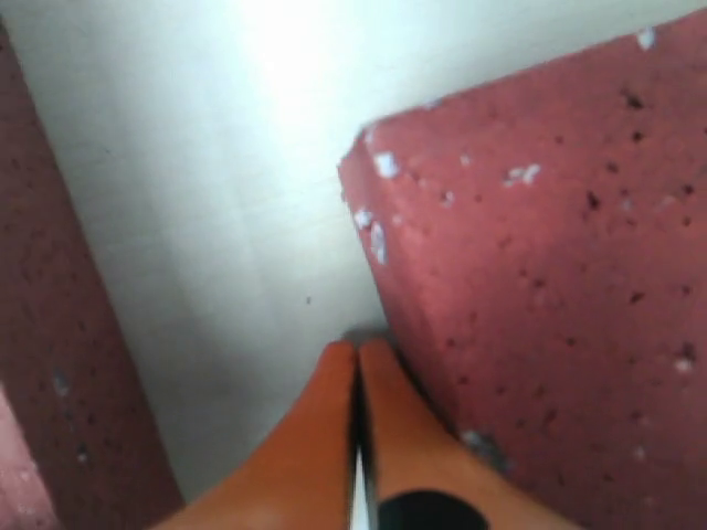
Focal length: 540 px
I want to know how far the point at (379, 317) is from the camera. approximately 12.8 cm
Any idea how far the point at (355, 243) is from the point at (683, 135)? approximately 6.7 cm
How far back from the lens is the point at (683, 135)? approximately 7.4 cm
